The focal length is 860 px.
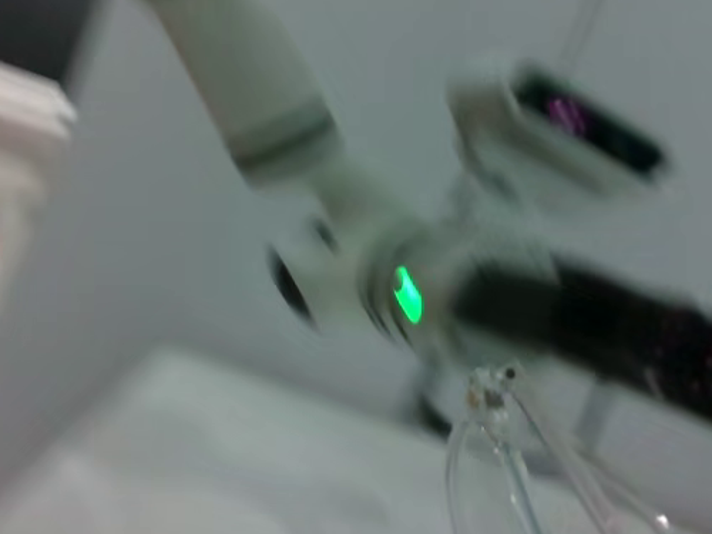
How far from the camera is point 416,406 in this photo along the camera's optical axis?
0.772 m

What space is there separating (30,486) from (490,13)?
48.5cm

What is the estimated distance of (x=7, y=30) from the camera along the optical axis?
3275 millimetres

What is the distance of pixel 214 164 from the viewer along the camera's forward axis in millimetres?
729

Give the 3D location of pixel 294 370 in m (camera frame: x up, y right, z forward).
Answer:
(-0.092, -0.055, 0.763)

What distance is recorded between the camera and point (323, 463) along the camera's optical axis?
0.610 m

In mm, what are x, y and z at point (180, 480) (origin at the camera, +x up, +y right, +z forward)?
(-125, -103, 509)

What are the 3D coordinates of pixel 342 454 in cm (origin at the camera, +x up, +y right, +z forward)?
(-13.8, -1.0, 63.6)

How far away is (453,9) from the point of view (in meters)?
0.694

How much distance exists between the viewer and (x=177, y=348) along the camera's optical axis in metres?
0.729

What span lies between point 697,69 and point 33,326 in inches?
23.65

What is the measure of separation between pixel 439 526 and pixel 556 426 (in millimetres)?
226

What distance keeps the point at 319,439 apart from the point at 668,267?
334mm

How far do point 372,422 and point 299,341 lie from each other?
0.322 ft

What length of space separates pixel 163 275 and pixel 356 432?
21.7cm

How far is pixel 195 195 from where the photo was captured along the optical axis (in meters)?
0.735

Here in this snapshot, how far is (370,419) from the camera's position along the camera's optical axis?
73.4 centimetres

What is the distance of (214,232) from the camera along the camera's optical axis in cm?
74.1
